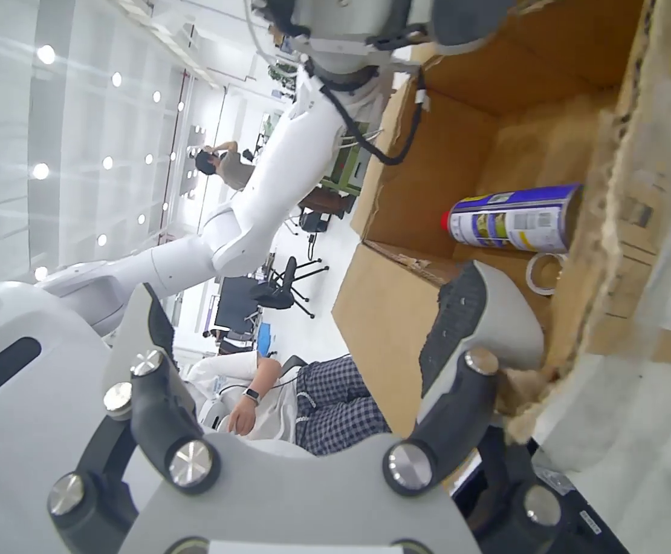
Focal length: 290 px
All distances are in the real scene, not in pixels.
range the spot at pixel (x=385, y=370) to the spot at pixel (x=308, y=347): 2906 millimeters
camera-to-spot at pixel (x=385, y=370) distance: 278 millimeters
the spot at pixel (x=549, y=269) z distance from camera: 315 millimeters
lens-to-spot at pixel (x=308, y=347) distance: 3082 millimeters
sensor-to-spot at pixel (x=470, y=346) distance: 82 millimeters
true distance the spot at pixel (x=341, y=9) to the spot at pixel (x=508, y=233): 253 millimeters
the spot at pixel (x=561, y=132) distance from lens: 324 millimeters
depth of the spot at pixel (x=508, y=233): 306 millimeters
